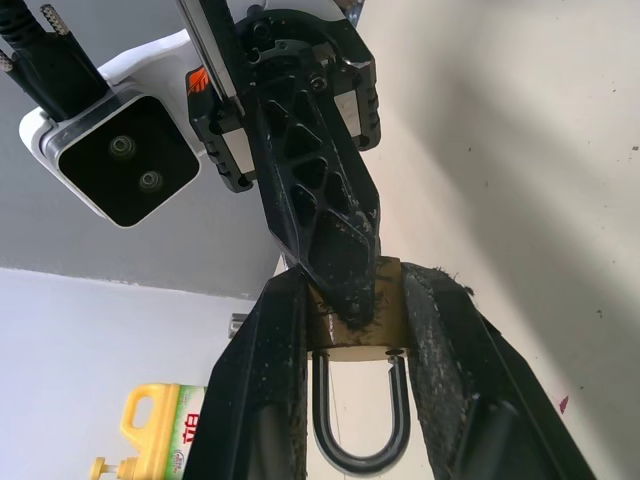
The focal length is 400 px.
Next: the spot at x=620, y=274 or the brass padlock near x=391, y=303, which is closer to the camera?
The brass padlock near x=391, y=303
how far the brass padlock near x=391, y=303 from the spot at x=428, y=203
17.9 cm
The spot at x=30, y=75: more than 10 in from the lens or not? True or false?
False
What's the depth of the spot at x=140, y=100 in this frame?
13.9 cm
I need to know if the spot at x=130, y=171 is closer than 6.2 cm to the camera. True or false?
False
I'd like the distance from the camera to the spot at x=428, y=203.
25.2 cm
